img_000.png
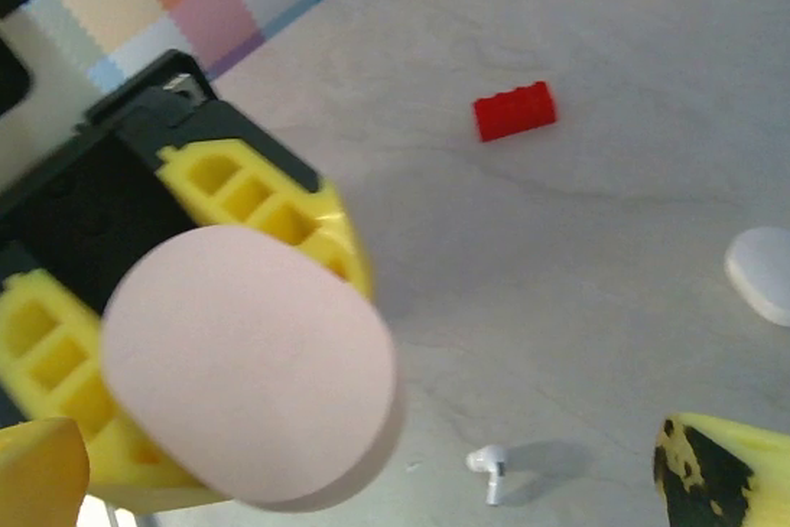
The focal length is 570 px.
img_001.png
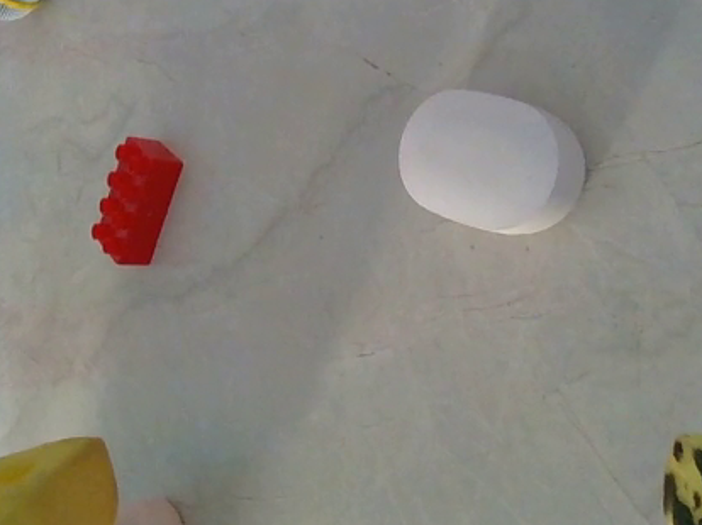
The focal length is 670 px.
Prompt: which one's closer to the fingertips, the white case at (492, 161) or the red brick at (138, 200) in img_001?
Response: the white case

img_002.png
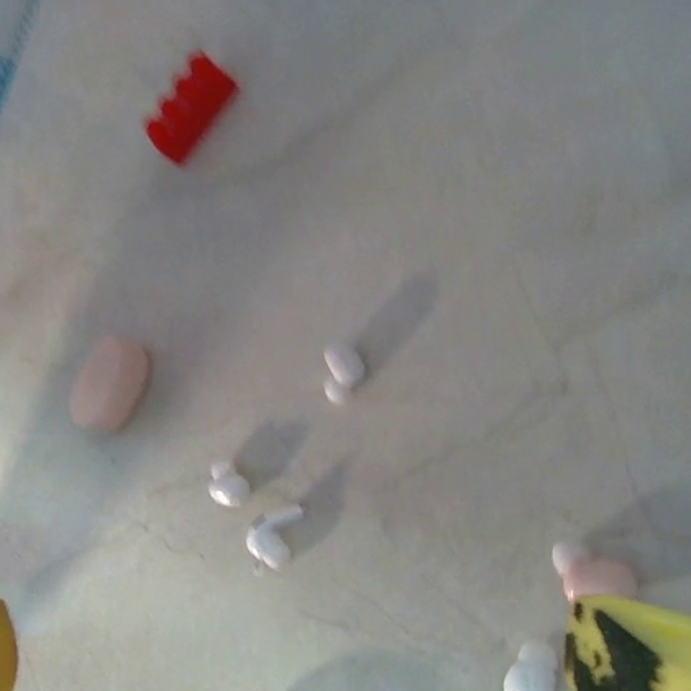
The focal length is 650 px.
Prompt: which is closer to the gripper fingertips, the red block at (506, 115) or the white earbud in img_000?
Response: the white earbud

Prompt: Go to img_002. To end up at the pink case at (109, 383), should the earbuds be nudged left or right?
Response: left

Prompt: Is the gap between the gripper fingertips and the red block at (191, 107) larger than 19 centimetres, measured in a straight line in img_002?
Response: yes

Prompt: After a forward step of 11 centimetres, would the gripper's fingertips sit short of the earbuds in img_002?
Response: yes

